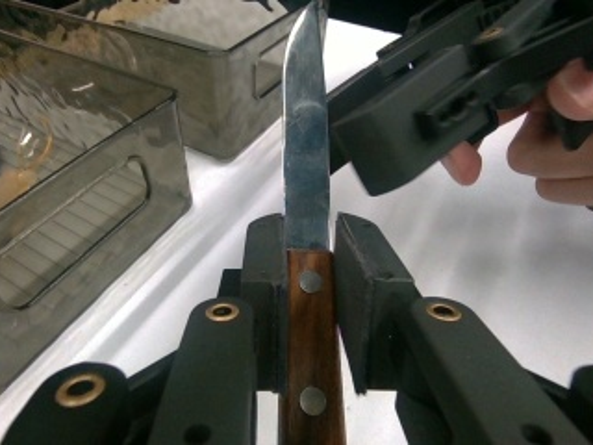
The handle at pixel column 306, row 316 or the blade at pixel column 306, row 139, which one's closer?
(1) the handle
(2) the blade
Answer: 1
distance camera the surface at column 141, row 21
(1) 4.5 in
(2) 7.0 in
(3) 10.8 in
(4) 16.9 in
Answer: 4
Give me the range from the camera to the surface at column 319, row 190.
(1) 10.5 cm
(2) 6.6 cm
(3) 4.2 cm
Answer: 1
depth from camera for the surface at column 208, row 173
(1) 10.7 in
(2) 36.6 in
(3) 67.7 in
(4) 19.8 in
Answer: 1
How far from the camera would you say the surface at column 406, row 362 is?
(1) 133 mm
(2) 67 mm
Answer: 2
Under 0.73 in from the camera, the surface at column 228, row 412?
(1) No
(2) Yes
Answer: 1
